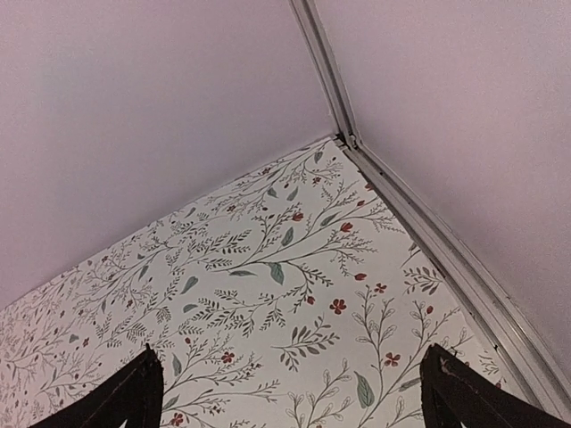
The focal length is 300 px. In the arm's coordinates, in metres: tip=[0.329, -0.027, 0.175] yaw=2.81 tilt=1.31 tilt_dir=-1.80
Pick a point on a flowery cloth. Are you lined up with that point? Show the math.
Flowery cloth: at (290, 308)
Spot straight below the gripper: (368, 424)
Error right in the image: about -0.064 m
Error up in the image: about 0.131 m
Image right, in the arm's axes = (cos(yaw), sin(yaw)) = (cos(2.81), sin(2.81)) = (-0.946, 0.326)
Image up, in the arm's axes = (-sin(yaw), cos(yaw)) = (-0.326, -0.946)
Move = error right * image right + error up * image up = -0.064 * (-0.946, 0.326) + 0.131 * (-0.326, -0.946) = (0.018, -0.145) m
Target = tip + move = (0.329, -0.027) + (0.018, -0.145) = (0.347, -0.172) m
Length of the move = sqrt(0.018^2 + (-0.145)^2) = 0.146 m
Lined up (within 0.02 m)? 0.146 >= 0.02, so no
